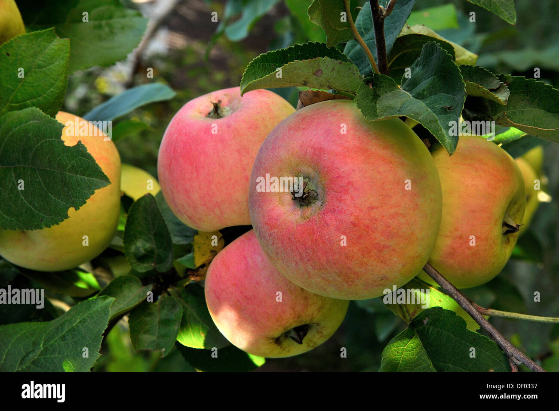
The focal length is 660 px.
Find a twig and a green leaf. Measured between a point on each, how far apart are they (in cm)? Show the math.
Twig: at (482, 321), depth ≈ 26.0 cm
Green leaf: at (441, 347), depth ≈ 27.2 cm
Difference across the image ≈ 1.8 cm
Depth difference = 27.2 - 26.0 = 1.2 cm
Straight-line distance = sqrt(difference across the image^2 + depth difference^2) = sqrt(1.8^2 + 1.2^2) = 2.2 cm
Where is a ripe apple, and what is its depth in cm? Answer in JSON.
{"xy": [346, 201], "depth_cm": 24.9}
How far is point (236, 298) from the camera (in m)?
0.296
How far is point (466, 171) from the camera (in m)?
0.278
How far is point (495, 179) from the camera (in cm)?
28.1
